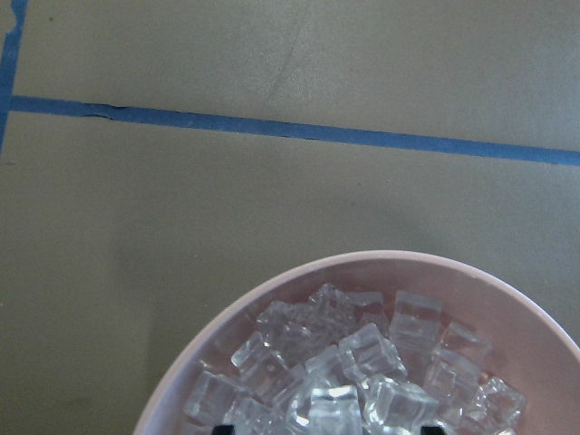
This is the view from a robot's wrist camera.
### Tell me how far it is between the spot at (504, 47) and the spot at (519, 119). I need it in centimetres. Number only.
5.4

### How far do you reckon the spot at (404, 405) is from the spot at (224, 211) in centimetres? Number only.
14.7

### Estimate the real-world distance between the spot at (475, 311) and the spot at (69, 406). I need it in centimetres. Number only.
22.6

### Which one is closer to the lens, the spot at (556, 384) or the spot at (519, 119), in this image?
spot at (556, 384)

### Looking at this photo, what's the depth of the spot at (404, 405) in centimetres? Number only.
19.2

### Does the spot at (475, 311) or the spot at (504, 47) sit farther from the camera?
spot at (504, 47)

